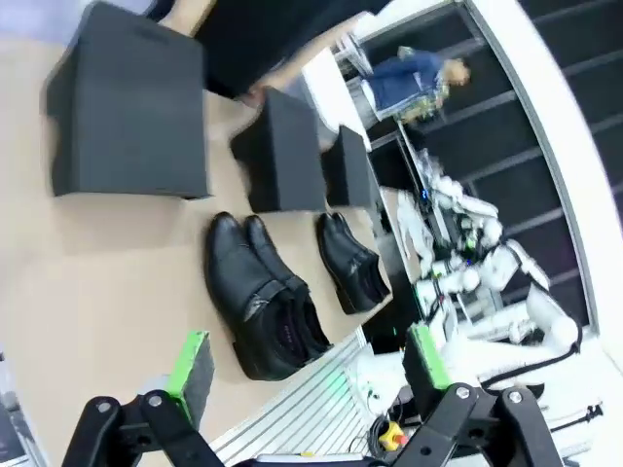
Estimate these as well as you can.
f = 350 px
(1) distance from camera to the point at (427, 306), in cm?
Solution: 216cm
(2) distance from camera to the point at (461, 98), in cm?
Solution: 442cm
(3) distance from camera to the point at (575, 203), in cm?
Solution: 361cm
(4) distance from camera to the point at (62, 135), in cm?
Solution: 31cm
